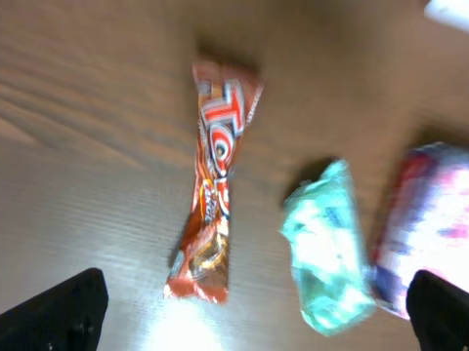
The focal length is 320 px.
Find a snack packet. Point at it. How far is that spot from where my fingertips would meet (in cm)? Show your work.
Where the fingertips would meet: at (250, 287), depth: about 9.5 cm
Snack packet: at (229, 86), depth: about 21.0 cm
Ahead = object depth - fingertip depth = 21.0 - 9.5 = 11.5 cm
Right of the fingertips: about -1.5 cm
Down from the fingertips: about -9.3 cm
Total distance = sqrt(ahead^2 + right^2 + down^2) = sqrt(11.5^2 + (-1.5)^2 + (-9.3)^2) = 14.9 cm
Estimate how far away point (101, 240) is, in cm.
23.8
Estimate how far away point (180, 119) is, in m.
0.24
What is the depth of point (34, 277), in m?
0.23
